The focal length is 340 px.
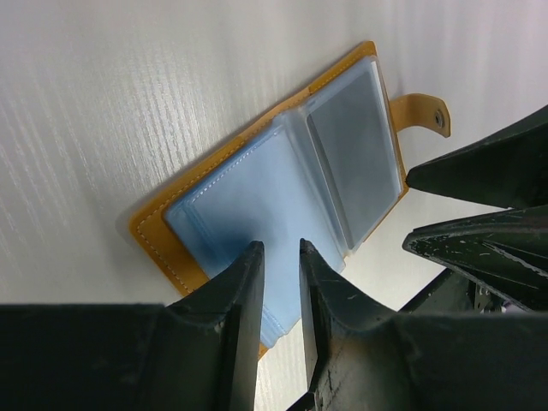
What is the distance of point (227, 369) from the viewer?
0.058 m

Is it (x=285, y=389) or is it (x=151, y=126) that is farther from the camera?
(x=285, y=389)

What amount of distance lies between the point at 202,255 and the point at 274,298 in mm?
48

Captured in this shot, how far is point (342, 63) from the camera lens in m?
0.168

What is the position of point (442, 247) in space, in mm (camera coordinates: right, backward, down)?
(81, -164, 21)

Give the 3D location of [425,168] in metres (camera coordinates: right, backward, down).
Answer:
(0.087, -0.197, -0.022)

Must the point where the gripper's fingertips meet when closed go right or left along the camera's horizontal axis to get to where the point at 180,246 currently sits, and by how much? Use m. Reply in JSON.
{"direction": "left", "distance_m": 0.040}

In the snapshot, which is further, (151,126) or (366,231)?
(366,231)

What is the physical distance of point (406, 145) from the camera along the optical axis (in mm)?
227

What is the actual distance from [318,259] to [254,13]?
0.102m

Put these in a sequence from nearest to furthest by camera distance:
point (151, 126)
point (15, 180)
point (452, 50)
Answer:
1. point (15, 180)
2. point (151, 126)
3. point (452, 50)

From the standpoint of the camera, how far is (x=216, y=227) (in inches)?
5.40

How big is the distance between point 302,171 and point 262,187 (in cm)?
2.4

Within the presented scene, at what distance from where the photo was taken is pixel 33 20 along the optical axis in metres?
0.093

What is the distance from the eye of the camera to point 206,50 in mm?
126

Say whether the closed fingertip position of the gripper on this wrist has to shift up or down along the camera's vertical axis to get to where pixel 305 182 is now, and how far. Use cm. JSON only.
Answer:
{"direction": "up", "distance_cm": 3.0}

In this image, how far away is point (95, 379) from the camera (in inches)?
1.18

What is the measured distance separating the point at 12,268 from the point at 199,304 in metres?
0.068

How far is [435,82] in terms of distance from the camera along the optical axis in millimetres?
237

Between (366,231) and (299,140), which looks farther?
(366,231)

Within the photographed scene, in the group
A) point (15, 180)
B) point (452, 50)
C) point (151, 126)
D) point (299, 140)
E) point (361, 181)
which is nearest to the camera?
point (15, 180)

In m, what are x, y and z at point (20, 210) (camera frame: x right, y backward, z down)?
(-0.078, -0.100, 0.001)

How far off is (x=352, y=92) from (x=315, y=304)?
0.125 m

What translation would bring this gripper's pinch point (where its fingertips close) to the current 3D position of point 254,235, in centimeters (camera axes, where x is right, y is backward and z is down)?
(-1.2, -0.1, -0.6)

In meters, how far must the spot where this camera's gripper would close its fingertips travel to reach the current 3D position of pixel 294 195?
0.027

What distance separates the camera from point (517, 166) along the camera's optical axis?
0.180 metres
